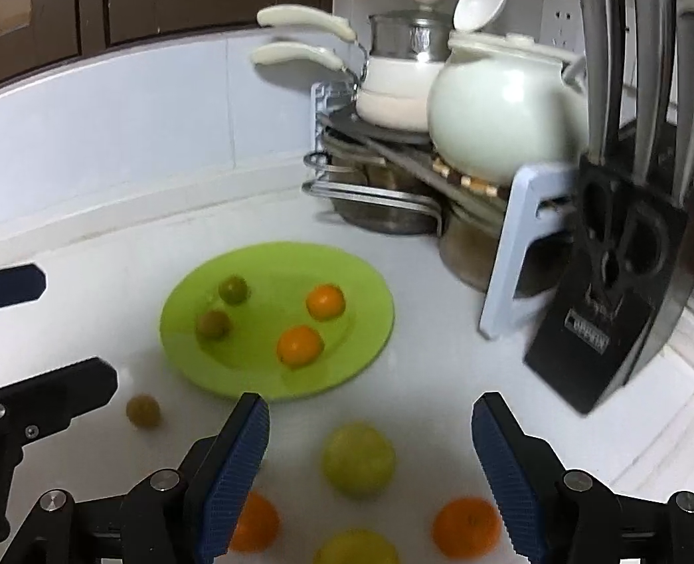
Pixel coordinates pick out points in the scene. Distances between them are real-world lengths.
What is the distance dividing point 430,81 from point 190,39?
350mm

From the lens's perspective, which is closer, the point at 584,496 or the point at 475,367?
the point at 584,496

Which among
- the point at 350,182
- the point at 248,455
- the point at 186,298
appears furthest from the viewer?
the point at 350,182

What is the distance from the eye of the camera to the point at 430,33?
1.309ft

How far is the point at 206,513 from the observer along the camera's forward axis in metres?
0.069

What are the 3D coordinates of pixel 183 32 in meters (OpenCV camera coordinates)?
(-0.251, -0.374, 0.501)

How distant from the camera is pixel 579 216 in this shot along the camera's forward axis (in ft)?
0.821

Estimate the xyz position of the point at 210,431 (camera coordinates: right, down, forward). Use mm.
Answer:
(-106, 114, 288)

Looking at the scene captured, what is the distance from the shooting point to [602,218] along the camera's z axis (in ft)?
0.752

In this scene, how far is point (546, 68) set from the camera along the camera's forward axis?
0.261 m

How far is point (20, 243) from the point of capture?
474 millimetres

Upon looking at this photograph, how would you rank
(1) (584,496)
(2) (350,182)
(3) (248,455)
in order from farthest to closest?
(2) (350,182) → (3) (248,455) → (1) (584,496)

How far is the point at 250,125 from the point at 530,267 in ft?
1.439

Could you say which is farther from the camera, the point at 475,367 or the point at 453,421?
the point at 475,367

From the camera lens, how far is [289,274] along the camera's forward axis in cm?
44.6

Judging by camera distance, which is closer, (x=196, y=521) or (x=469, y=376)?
(x=196, y=521)

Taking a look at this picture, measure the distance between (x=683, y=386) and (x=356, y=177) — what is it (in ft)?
1.455

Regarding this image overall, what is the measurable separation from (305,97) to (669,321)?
22.01 inches

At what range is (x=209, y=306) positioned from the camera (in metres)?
0.399

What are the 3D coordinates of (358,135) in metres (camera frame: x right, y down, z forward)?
(0.012, -0.175, 0.470)

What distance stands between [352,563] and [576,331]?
236 mm

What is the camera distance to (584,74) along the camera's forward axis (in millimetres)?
271

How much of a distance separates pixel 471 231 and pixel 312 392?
0.227 metres
